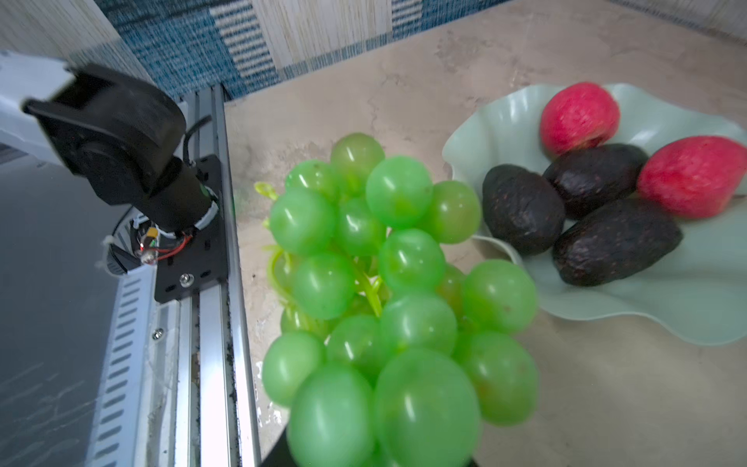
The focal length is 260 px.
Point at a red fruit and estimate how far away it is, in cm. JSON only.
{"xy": [579, 122], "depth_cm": 22.9}
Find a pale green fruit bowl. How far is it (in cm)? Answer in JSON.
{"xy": [504, 135], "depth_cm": 27.6}
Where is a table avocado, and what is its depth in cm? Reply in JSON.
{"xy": [626, 236], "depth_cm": 19.0}
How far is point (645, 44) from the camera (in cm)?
39.1
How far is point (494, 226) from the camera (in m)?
0.220
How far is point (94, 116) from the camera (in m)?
0.193
